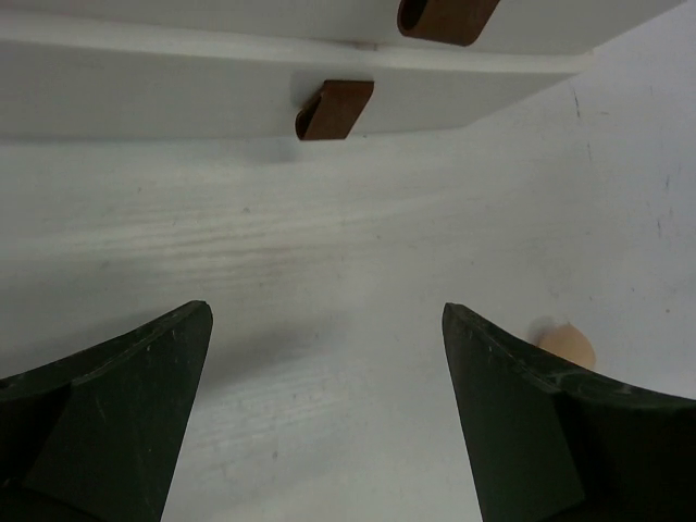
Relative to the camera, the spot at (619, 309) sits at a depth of 32.3cm.
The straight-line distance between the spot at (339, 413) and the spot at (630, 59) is 36.7cm.
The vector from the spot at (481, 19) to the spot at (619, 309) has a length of 28.8cm.
